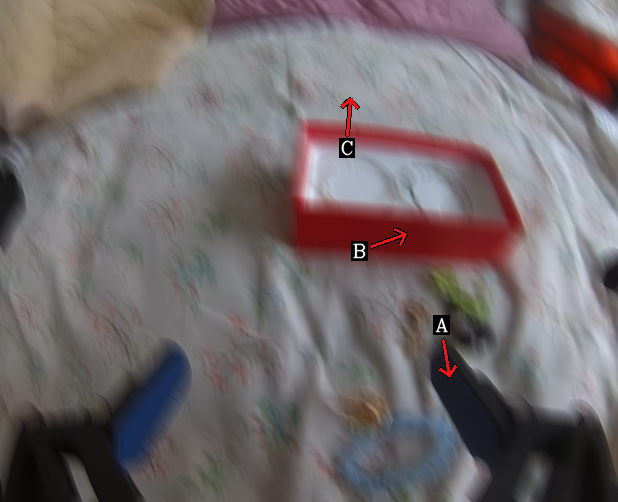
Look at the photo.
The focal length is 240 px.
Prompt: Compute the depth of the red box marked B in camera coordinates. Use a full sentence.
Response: The estimated depth of the red box marked B from the camera is 7.7 inches.

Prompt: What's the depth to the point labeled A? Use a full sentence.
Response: The depth of the point labeled A is 3.3 inches.

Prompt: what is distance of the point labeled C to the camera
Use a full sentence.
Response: The point labeled C lies at roughly 12.7 inches from the camera.

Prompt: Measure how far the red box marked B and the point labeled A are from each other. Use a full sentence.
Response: Going straight from the red box marked B to the point labeled A covers 5.0 inches.

